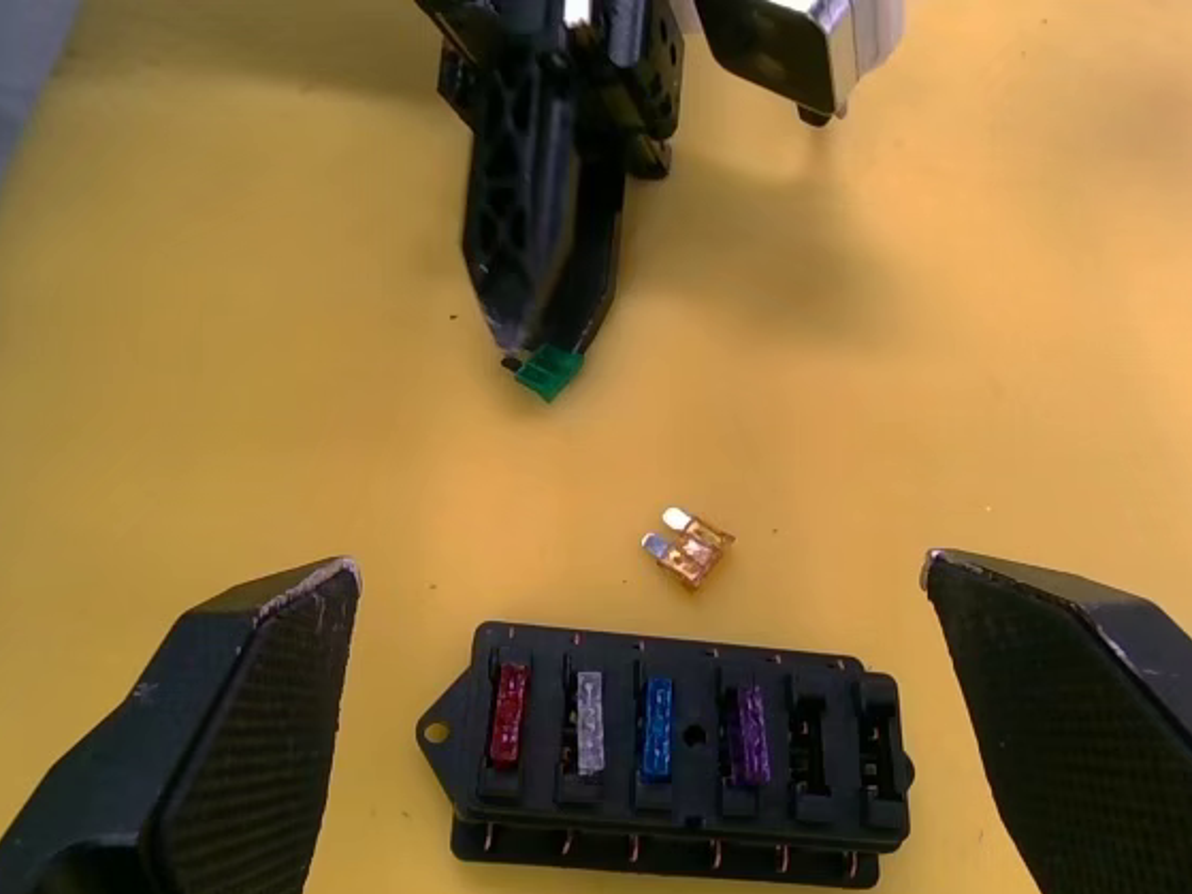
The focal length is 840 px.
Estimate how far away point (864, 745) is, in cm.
17.3
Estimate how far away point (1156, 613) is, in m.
0.074
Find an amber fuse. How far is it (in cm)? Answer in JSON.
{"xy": [691, 551], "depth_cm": 21.0}
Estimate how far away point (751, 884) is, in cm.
18.2
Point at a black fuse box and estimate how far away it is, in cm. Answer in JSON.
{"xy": [674, 747], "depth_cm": 16.6}
